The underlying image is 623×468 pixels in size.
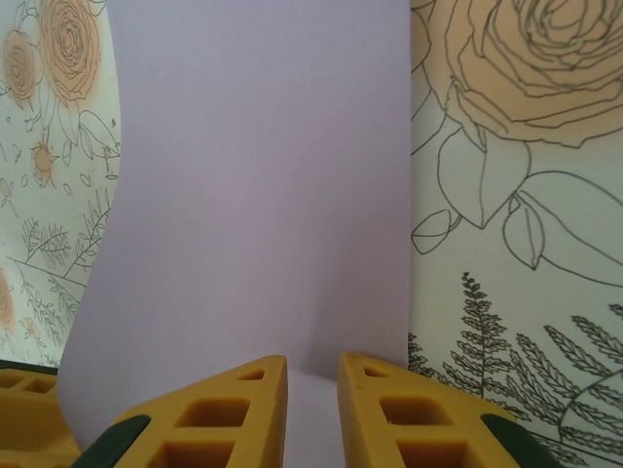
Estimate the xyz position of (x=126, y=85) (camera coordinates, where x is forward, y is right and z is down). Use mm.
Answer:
(119, -59, -46)

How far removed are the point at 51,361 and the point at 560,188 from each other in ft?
0.789

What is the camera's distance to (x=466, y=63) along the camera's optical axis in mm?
66

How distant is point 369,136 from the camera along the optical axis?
0.261ft

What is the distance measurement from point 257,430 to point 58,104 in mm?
145

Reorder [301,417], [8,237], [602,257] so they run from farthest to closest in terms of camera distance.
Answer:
[8,237]
[301,417]
[602,257]

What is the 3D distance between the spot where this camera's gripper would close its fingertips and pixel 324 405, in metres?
0.017

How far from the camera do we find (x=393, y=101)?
7.5cm

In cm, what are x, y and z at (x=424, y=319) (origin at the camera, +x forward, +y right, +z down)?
(8.0, 2.3, 1.8)

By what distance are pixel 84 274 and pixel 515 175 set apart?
0.164 meters

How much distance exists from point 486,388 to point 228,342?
0.077 metres

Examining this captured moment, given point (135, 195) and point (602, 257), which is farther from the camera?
point (135, 195)

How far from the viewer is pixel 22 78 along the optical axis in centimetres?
15.5

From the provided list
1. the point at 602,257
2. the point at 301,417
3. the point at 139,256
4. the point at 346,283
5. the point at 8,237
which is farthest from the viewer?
the point at 8,237

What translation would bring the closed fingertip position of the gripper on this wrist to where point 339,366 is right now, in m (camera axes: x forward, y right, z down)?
(0.000, 0.006, -0.002)

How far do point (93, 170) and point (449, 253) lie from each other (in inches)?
5.03

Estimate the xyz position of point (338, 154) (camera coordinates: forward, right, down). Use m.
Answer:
(0.085, 0.006, -0.017)

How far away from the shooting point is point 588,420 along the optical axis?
67mm

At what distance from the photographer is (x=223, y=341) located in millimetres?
123

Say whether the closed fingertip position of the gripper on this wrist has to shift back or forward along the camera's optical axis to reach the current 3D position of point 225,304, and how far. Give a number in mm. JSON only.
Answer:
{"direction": "forward", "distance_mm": 25}

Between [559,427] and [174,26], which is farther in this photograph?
[174,26]

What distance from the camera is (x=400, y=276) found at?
0.267ft

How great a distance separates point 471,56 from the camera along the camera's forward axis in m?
0.065

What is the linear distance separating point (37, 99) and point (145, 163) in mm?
71

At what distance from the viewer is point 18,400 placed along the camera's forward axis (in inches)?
4.77

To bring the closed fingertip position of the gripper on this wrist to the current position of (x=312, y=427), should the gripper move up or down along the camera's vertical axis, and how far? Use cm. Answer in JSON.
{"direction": "down", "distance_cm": 2.2}

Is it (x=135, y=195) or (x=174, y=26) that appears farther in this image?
(x=135, y=195)
